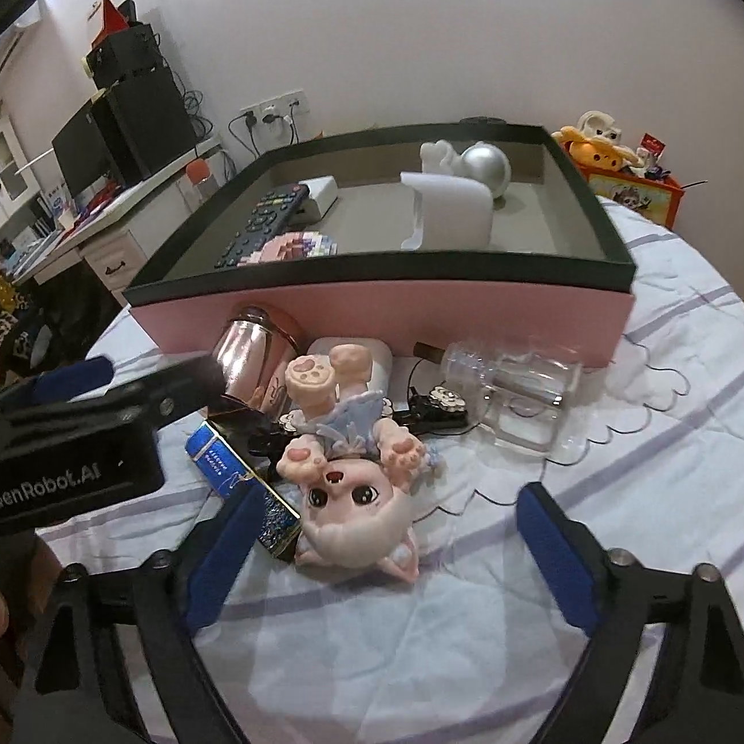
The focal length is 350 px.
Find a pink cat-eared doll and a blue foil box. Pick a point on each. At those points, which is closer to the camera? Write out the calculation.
Pink cat-eared doll: pixel (355, 513), depth ≈ 10.5 cm
Blue foil box: pixel (209, 450), depth ≈ 14.8 cm
Depths: 10.5 < 14.8
Answer: pink cat-eared doll
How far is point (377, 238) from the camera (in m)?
0.236
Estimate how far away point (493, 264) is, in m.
0.122
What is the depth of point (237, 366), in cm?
14.5
